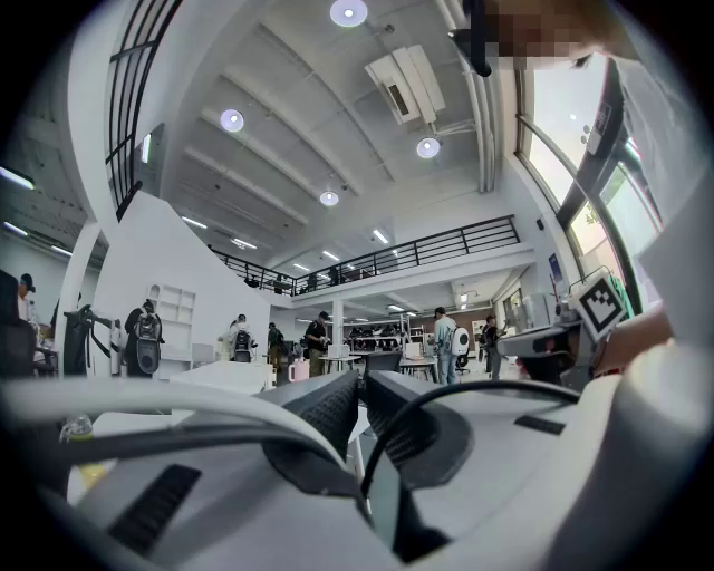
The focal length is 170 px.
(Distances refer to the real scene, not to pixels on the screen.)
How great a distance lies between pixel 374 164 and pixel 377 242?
326.7 cm

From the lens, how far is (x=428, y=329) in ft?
25.354

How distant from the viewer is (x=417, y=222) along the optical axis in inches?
186.31

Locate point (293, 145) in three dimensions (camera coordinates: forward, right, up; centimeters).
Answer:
(390.5, -195.7, 419.2)

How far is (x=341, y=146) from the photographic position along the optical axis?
13.333 ft

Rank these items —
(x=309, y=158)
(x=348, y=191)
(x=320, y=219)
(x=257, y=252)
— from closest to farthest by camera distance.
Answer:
(x=309, y=158) < (x=348, y=191) < (x=320, y=219) < (x=257, y=252)

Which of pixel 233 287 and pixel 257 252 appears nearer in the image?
pixel 233 287

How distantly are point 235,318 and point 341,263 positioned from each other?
3.713 meters

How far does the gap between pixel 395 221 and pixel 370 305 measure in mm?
3504

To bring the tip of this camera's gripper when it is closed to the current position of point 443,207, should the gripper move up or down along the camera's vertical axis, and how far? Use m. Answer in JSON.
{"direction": "up", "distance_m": 2.391}

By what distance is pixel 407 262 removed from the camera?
14.717 ft

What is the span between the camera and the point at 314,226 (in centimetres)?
696.8

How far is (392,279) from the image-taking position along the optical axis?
14.208 feet

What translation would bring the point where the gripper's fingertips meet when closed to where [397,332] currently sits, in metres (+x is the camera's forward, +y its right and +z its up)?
(4.290, 0.998, -1.180)

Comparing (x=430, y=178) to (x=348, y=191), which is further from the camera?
(x=348, y=191)

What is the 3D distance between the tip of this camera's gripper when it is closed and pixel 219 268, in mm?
4550

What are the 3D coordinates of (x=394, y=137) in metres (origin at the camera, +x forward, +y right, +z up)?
(3.644, 0.923, 4.081)

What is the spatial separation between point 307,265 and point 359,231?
4.829 meters

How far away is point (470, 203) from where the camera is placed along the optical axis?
13.142 feet

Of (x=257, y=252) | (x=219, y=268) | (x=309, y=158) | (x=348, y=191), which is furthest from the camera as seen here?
(x=257, y=252)

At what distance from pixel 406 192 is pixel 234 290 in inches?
226.93

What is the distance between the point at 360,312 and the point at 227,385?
7.248 metres

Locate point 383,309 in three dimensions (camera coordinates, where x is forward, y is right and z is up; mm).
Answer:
(7474, 1025, -999)

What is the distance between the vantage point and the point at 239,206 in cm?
546.6

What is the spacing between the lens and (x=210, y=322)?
287.3 centimetres

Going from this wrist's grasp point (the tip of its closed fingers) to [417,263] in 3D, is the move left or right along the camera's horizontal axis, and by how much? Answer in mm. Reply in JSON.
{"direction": "right", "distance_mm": 1525}

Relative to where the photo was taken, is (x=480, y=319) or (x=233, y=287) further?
(x=480, y=319)
